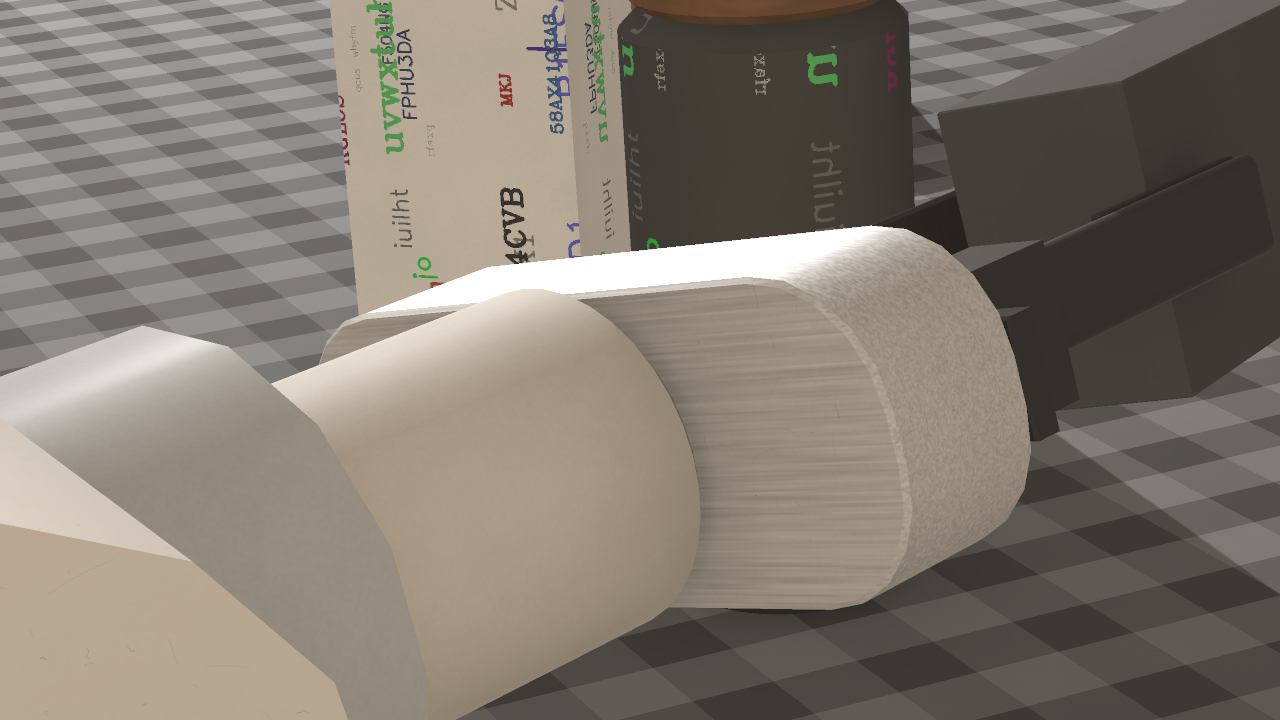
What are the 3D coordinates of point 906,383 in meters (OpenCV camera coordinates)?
(0.038, 0.003, 0.435)

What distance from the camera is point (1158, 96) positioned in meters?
0.54

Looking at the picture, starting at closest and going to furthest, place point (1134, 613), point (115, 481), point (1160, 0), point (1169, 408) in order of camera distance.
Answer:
point (115, 481)
point (1134, 613)
point (1169, 408)
point (1160, 0)

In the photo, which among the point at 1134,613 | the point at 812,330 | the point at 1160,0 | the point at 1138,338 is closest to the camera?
the point at 812,330

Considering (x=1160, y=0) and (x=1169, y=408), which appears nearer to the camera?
(x=1169, y=408)

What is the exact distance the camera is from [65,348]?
0.86 m

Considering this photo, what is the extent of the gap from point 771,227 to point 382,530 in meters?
0.21

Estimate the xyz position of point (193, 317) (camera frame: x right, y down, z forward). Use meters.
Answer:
(-0.128, -0.012, 0.881)

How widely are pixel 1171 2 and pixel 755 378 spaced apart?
2.586 ft

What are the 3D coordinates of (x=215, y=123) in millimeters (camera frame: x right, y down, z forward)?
(-152, -85, 1104)

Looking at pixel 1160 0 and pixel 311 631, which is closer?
pixel 311 631

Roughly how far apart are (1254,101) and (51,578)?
0.31m

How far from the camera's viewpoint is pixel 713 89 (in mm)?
612

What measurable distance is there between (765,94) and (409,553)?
8.37 inches

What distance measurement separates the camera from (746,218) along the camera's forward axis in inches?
24.36

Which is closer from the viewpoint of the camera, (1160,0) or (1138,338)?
(1138,338)

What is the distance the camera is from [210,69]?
118.9 cm

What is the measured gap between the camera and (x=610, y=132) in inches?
28.21

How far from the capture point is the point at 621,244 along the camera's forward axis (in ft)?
2.38

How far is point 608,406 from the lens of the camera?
45.0cm

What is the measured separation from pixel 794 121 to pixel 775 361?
0.17m

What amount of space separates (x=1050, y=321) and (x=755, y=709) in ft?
0.49

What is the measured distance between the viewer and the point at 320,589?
0.39 meters
